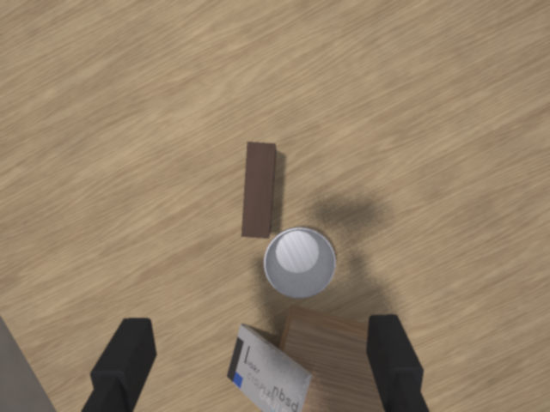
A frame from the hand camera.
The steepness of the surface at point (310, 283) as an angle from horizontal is 80 deg.
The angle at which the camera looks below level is 85 deg.
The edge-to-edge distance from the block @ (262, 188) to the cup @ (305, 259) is 0.5 centimeters.
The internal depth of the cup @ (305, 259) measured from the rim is 5.1 centimeters.
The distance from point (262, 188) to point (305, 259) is 11.0 centimeters.
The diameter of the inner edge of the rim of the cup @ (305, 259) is 6.2 centimeters.
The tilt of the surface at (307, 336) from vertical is 90 deg.
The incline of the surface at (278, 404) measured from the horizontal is 45 deg.
